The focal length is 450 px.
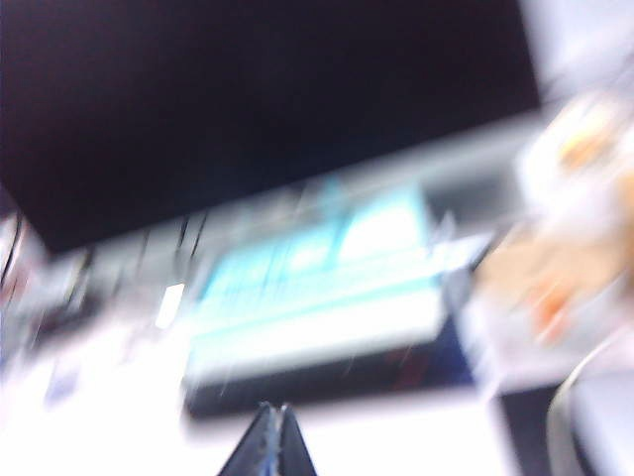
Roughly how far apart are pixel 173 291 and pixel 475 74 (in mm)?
508

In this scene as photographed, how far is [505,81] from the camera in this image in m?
0.37

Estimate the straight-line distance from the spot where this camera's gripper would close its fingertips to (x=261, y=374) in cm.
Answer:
35.0

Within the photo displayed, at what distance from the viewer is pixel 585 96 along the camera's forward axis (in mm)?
499

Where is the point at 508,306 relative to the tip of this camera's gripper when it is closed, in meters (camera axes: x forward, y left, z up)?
(0.262, -0.156, -0.018)

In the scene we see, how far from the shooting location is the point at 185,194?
0.43 m

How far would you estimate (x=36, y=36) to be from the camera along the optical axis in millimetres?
374

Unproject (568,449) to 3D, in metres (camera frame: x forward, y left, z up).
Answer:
(0.307, -0.167, -0.145)

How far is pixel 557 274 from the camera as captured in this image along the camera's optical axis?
1.214 feet

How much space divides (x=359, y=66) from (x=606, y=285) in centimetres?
25.7

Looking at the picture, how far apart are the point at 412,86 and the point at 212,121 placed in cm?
17.5

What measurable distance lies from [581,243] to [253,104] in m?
0.31

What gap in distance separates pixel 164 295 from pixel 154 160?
32.2 cm

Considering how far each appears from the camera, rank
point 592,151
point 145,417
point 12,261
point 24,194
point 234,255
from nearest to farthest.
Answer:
1. point 592,151
2. point 24,194
3. point 145,417
4. point 234,255
5. point 12,261

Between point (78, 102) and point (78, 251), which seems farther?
point (78, 251)

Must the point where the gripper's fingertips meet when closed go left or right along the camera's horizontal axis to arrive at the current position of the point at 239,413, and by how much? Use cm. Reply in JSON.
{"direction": "left", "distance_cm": 7.0}

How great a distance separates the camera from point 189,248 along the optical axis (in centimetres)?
63.2

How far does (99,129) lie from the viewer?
1.334ft

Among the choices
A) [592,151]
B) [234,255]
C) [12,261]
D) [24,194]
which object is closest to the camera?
[592,151]

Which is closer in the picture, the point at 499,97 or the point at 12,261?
the point at 499,97

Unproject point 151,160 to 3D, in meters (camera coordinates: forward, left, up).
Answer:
(0.416, 0.158, 0.070)

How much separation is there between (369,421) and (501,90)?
0.31m

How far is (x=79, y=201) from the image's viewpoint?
44.0 centimetres

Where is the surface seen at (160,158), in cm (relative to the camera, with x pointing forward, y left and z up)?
(41.5, 14.8, 7.2)

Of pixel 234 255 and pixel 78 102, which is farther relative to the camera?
pixel 234 255

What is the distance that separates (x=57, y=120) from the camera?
40.5cm

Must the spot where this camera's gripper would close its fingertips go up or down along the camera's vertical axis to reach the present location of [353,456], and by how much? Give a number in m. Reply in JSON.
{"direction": "down", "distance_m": 0.145}
